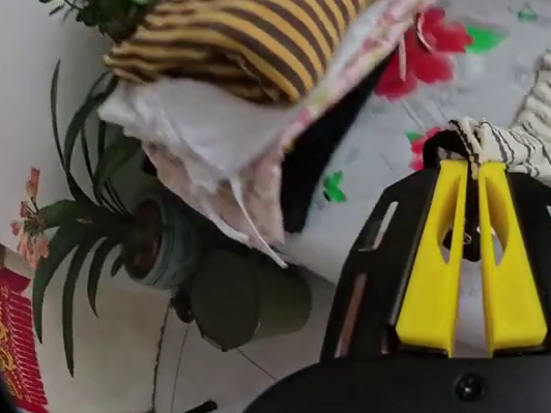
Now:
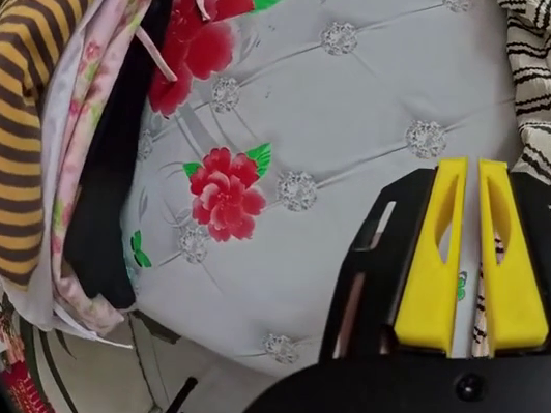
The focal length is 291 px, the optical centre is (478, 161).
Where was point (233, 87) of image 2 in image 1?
[454, 93]
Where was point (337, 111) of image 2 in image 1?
[528, 119]
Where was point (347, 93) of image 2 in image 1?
[533, 110]
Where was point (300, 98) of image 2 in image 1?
[504, 108]
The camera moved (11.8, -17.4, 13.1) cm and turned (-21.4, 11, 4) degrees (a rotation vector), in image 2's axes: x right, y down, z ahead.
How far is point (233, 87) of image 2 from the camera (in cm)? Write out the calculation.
In image 1: (454, 93)
Lens distortion: too large to triangulate
Depth by eye ≈ 22.4 cm
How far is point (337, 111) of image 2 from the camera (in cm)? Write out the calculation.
In image 1: (528, 119)
Lens distortion: too large to triangulate
Depth by eye ≈ 25.3 cm
